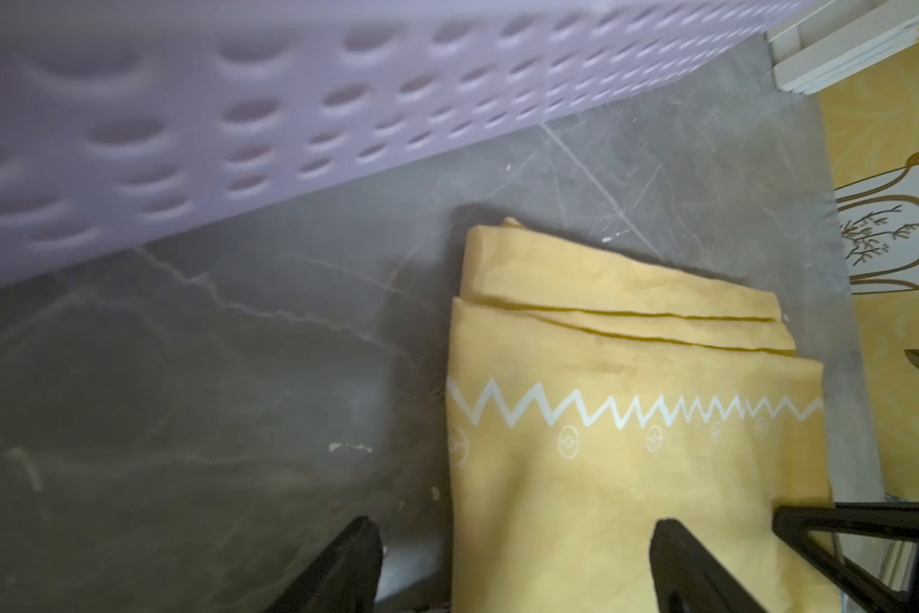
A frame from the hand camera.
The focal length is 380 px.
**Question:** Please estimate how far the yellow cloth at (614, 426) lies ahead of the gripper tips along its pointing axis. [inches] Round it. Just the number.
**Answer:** 2

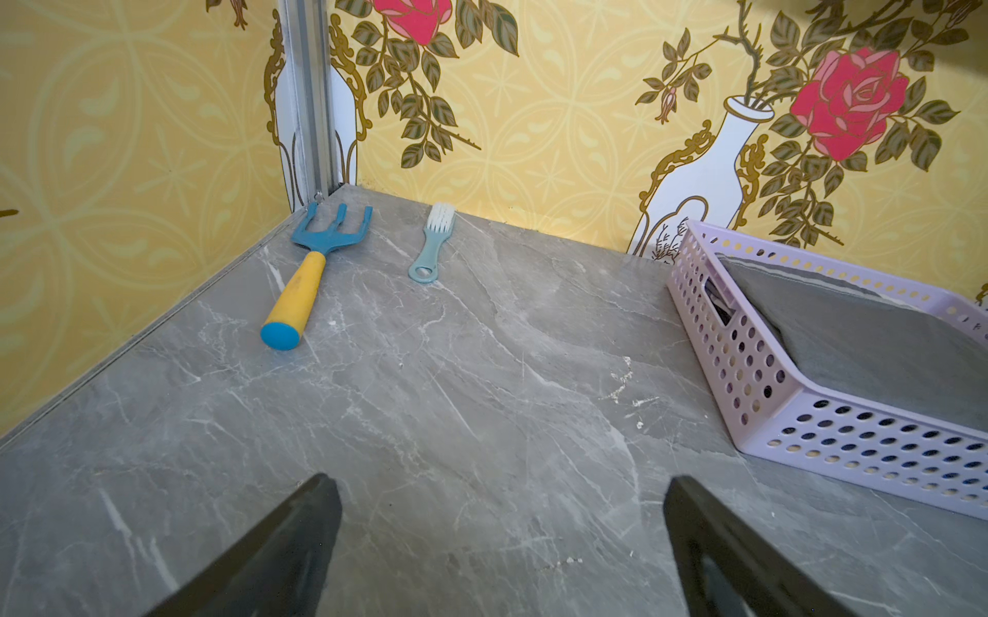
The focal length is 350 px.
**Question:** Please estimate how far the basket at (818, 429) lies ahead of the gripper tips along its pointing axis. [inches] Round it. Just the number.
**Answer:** 4

